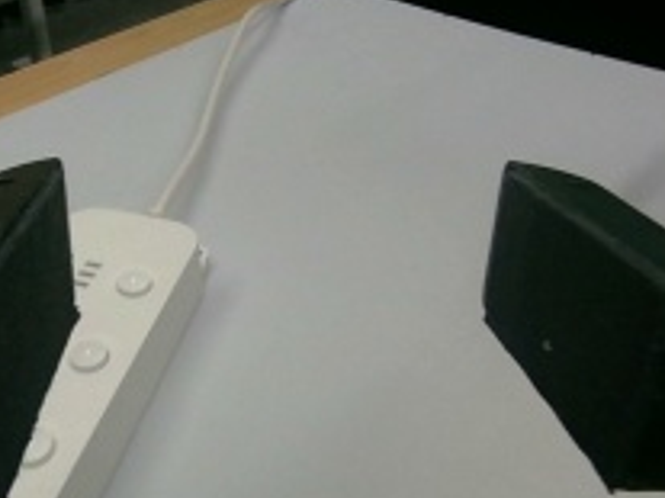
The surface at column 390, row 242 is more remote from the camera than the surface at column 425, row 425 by 3.5 inches.
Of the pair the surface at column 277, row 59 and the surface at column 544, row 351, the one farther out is the surface at column 277, row 59.
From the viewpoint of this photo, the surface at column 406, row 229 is 15.0 inches away.
